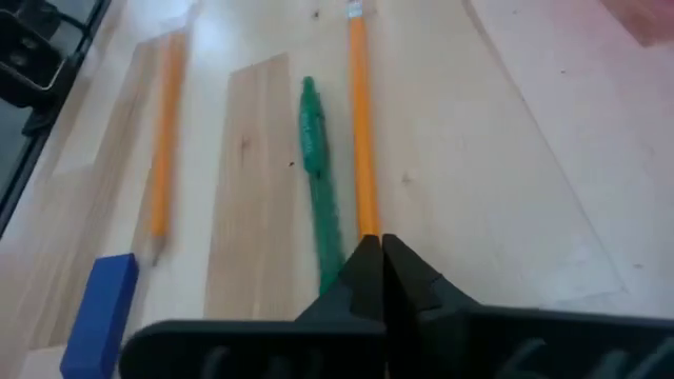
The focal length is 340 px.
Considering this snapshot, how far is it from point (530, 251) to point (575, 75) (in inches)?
2.45

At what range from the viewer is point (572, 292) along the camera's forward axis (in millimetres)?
83

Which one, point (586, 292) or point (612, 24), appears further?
point (612, 24)

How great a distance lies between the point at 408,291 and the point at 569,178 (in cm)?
6.1

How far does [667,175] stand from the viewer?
8.8 cm

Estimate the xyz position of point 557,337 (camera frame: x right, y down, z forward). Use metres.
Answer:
(0.023, 0.015, 0.035)

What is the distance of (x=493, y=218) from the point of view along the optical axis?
0.312 feet

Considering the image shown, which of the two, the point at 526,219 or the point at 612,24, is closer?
the point at 526,219

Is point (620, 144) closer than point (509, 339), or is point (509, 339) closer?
point (509, 339)

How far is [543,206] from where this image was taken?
93 mm

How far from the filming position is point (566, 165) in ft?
0.316

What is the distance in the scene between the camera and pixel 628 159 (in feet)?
0.303

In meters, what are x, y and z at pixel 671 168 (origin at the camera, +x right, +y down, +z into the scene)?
(0.088, -0.006, 0.089)

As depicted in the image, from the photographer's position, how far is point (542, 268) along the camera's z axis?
0.087 metres

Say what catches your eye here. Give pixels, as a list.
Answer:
- orange pencil [361, 125]
- green pen [316, 167]

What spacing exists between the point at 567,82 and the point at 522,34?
26 millimetres

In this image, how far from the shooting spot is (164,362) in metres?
0.035
